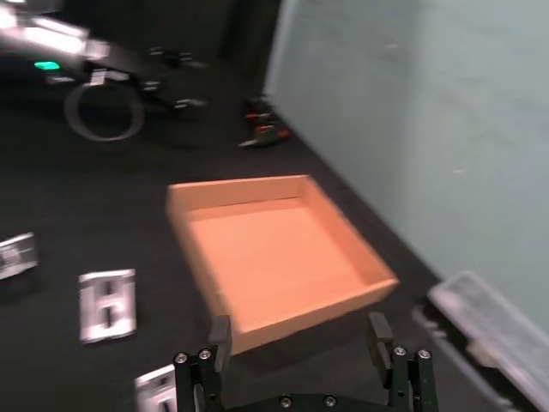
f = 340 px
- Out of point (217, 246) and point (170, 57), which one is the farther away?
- point (170, 57)
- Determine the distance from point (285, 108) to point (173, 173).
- 31.8 in
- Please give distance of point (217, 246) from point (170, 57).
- 11.1 in
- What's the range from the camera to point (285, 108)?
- 47.4 in
